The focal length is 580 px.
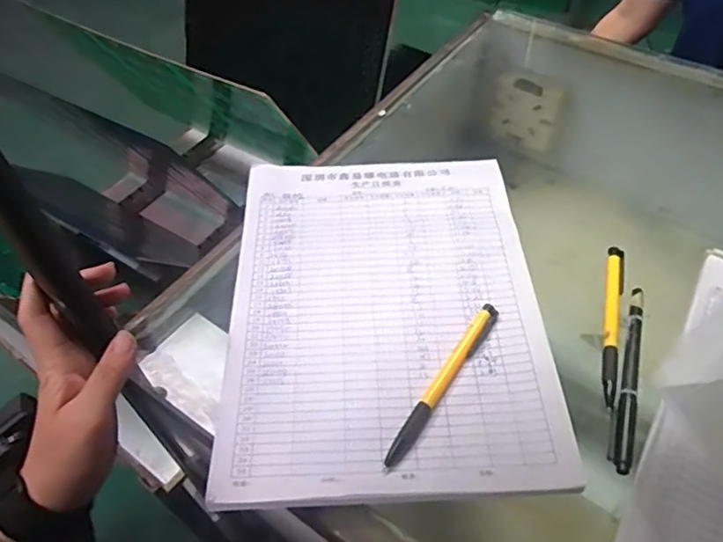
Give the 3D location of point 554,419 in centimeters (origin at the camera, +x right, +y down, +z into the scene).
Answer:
(11.9, 9.1, 35.6)

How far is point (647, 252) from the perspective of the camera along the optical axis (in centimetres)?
67.1

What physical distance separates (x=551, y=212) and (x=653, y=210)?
0.397 ft

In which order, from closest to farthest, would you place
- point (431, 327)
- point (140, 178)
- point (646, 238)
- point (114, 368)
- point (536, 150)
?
point (114, 368), point (431, 327), point (646, 238), point (536, 150), point (140, 178)

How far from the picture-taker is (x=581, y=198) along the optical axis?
74.5 centimetres

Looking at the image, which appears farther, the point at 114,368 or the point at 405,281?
the point at 405,281

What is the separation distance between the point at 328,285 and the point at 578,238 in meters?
0.41

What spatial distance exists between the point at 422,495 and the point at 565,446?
91mm

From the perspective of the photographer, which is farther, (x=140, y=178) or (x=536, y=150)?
(x=140, y=178)

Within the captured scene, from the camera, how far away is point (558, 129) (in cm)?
72.7

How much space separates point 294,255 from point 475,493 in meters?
0.22

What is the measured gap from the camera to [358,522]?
0.33 m

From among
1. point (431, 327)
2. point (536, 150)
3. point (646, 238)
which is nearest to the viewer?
point (431, 327)

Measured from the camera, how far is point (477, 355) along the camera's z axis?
0.39 metres

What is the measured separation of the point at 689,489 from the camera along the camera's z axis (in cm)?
32.5

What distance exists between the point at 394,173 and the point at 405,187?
0.02 m

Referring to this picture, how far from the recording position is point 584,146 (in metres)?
0.73

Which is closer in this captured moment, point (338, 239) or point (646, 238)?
point (338, 239)

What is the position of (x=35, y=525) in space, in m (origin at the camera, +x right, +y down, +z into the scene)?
(-0.205, 0.161, 0.364)

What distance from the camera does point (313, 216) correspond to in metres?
0.47

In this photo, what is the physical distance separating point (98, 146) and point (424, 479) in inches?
28.84

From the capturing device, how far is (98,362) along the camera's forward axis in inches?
14.17

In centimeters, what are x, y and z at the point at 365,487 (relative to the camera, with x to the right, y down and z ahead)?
(0.2, 12.4, 33.2)
